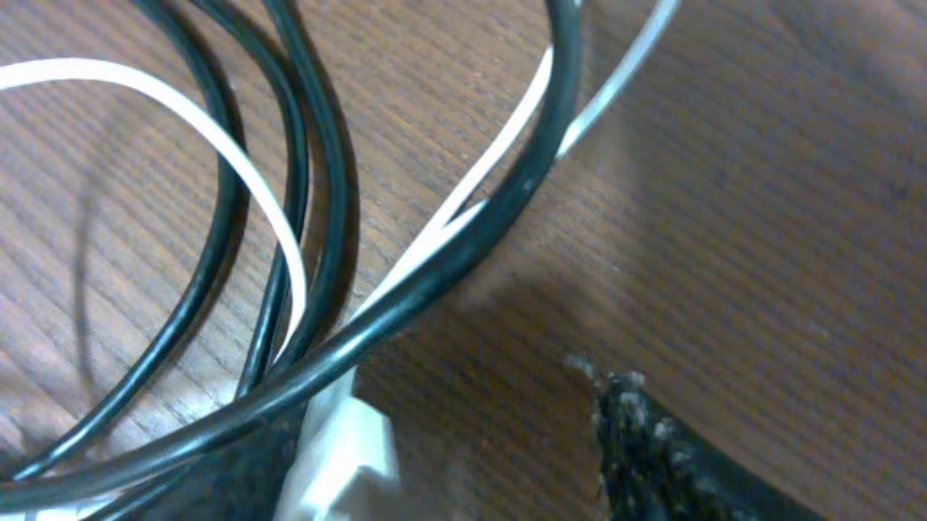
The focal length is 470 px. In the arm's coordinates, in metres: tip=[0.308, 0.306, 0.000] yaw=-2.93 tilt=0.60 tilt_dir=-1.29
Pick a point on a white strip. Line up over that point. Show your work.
White strip: at (39, 71)
Going straight down, the gripper lands at: (460, 424)
Error right in the picture ≈ -0.107 m
Error up in the picture ≈ 0.084 m
Picture right, in the arm's axes = (cos(yaw), sin(yaw)) = (cos(-2.93), sin(-2.93)) = (-0.978, -0.210)
Picture up, in the arm's axes = (-sin(yaw), cos(yaw)) = (0.210, -0.978)
Move = error right * picture right + error up * picture up = -0.107 * (-0.978, -0.210) + 0.084 * (0.210, -0.978) = (0.122, -0.060) m
New position = tip + move = (0.308, 0.306) + (0.122, -0.060) = (0.430, 0.246) m
Length of the move = sqrt(0.122^2 + (-0.060)^2) = 0.136 m
Lined up before the move (within 0.02 m)? 0.136 >= 0.02, so no
